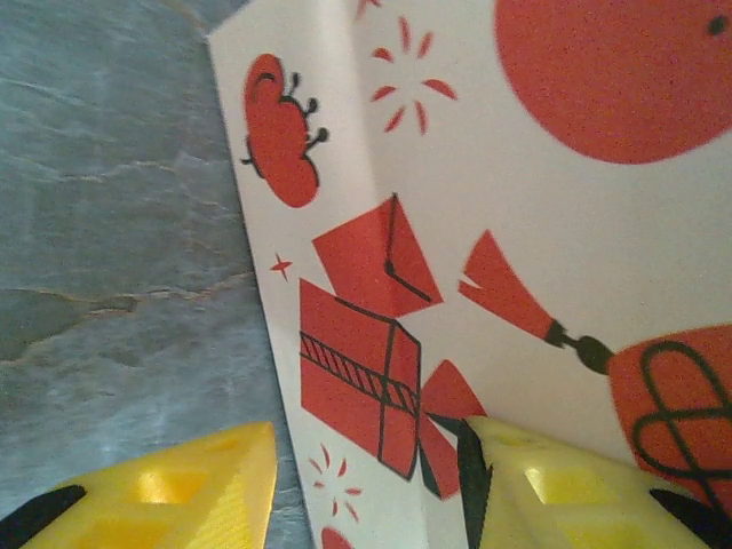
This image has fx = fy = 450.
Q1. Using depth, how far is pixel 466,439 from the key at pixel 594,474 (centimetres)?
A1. Not visible.

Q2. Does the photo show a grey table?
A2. Yes.

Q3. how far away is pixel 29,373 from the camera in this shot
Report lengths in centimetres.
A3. 10.2

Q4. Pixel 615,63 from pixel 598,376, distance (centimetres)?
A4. 4.7

